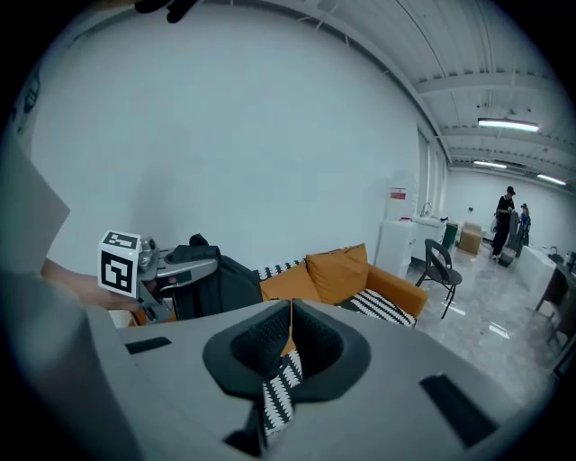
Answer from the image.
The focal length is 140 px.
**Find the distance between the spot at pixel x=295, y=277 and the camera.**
about 73.4 centimetres

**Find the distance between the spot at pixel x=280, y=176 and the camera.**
about 75.8 centimetres

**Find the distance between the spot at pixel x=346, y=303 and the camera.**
about 84.6 centimetres

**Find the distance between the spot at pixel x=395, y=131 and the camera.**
about 115.6 centimetres

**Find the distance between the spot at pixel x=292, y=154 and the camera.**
about 75.6 centimetres

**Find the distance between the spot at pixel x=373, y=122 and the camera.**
about 97.5 centimetres

